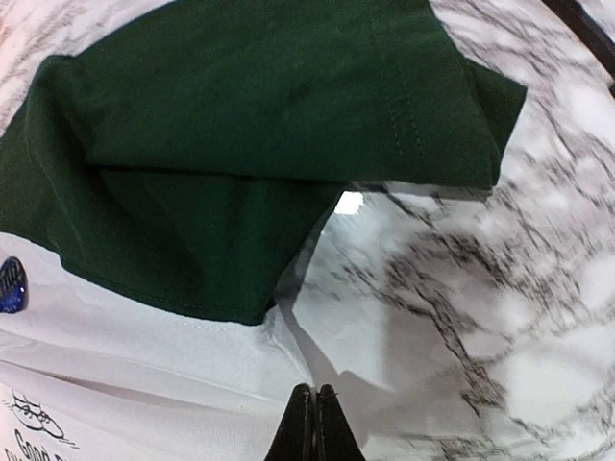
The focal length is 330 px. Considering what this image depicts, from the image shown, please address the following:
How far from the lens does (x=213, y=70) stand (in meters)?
0.127

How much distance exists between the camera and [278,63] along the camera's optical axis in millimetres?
118

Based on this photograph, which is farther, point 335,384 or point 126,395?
point 126,395

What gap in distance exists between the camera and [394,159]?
0.338 feet

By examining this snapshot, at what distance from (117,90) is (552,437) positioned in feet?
0.848

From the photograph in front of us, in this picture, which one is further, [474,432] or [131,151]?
[131,151]

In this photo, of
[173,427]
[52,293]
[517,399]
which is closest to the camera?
[517,399]

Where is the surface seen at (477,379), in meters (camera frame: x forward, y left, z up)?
(0.098, -0.060, -0.054)

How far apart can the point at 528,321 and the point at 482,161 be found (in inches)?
2.30

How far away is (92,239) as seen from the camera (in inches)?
5.24

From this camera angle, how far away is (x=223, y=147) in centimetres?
12.0

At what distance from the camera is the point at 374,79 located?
0.351 ft

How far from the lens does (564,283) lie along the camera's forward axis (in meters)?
0.092

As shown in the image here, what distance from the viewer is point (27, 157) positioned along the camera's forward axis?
15.8 cm

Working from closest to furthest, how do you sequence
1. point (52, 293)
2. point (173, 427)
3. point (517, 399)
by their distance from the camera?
point (517, 399), point (173, 427), point (52, 293)

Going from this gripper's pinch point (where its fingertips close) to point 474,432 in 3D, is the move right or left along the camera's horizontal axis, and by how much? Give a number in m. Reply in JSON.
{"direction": "right", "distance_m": 0.061}

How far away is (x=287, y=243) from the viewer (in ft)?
0.375

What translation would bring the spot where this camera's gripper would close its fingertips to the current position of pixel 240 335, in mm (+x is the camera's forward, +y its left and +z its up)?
(27, 27, 12)

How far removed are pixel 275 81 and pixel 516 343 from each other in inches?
5.19

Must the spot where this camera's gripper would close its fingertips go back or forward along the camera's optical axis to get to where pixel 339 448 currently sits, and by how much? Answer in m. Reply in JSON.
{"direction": "back", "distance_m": 0.033}

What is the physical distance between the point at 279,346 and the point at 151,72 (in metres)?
0.141

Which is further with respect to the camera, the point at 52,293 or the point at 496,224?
the point at 52,293

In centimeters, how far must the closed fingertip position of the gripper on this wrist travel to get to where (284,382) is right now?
2.3

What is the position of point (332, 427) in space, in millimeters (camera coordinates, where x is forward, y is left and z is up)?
(68, -6, -47)

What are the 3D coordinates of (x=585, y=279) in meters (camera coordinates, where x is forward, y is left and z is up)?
(0.090, -0.102, -0.019)
